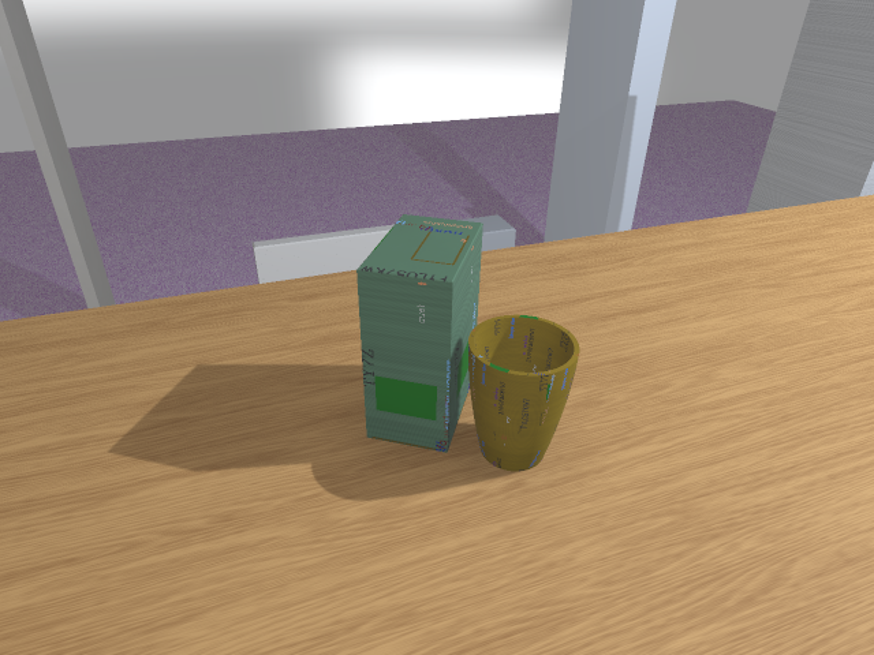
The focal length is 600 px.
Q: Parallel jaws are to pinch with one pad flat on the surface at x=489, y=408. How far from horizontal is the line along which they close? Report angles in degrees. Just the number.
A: 7
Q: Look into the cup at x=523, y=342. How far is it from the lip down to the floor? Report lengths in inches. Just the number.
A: 4
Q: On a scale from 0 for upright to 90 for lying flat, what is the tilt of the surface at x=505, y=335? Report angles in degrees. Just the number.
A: 3
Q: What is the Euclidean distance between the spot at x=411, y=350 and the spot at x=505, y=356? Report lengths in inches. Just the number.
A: 3
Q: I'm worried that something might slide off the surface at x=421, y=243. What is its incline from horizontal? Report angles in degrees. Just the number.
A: 0
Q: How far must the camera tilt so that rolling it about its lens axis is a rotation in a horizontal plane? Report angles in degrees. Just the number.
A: 58
